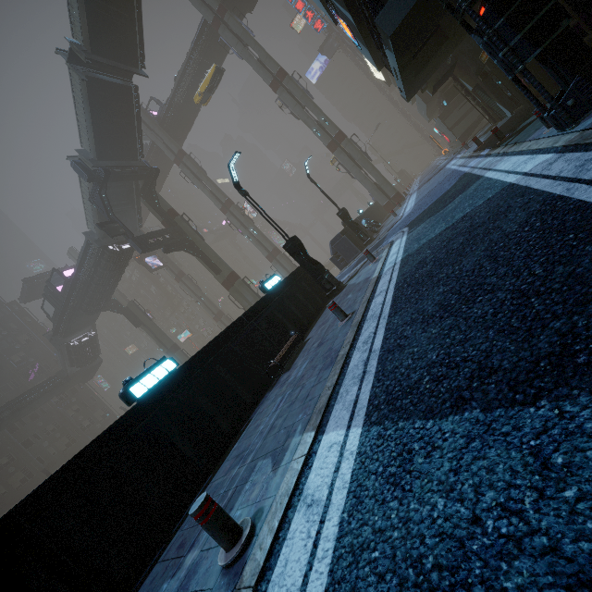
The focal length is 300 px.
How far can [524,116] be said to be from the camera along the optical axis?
1138 centimetres

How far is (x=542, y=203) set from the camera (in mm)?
3938

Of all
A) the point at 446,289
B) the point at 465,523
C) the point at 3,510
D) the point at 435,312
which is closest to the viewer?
the point at 465,523

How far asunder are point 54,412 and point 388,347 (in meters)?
60.4

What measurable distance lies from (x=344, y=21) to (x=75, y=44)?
21.5 m

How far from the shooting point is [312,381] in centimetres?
550

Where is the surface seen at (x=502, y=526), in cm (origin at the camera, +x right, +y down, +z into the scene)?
(98, 109, 140)

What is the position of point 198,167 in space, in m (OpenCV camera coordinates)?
(-13.00, -17.07, 39.44)

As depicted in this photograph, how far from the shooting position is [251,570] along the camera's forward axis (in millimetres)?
2521

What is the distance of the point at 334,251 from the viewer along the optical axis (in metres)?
20.3

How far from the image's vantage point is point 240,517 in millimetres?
3465

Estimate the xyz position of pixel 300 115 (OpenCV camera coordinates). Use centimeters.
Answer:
(45, -1972, 3228)

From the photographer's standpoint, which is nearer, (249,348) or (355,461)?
(355,461)

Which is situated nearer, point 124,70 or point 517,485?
point 517,485

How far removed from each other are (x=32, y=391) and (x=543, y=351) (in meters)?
51.6

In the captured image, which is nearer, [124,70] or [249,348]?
[249,348]

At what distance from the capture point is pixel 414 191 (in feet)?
95.3

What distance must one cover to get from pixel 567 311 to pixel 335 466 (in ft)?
7.54

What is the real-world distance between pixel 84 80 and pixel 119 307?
25550 millimetres

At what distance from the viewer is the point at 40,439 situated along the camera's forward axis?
42.8 meters

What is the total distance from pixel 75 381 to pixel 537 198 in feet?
185

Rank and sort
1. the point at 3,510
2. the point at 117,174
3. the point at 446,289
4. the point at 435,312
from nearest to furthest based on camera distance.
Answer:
the point at 435,312 < the point at 446,289 < the point at 117,174 < the point at 3,510

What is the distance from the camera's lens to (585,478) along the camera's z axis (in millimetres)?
1311
